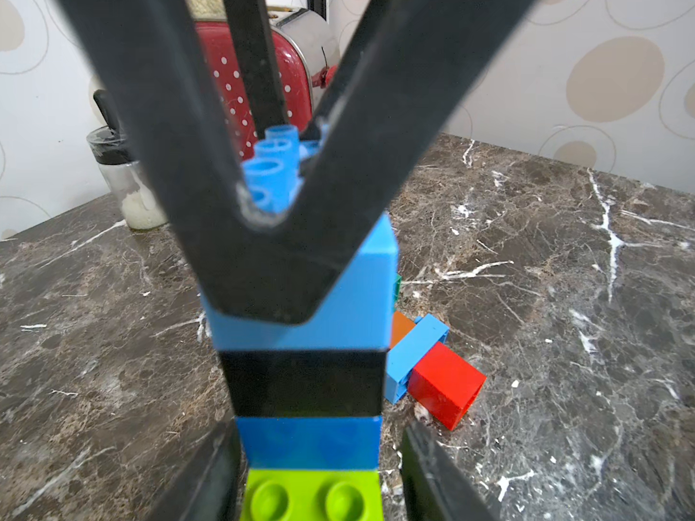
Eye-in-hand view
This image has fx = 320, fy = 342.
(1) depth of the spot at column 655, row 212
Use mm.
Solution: Depth: 431 millimetres.
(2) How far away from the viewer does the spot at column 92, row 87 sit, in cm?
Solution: Estimated at 43.7 centimetres.
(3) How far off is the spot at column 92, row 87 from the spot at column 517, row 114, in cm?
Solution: 68.7 centimetres or so.
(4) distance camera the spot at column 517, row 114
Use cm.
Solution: 58.7 centimetres, roughly.
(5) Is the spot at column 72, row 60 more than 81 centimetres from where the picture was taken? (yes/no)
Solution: no
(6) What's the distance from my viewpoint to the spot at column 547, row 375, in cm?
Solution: Looks like 27.0 centimetres.
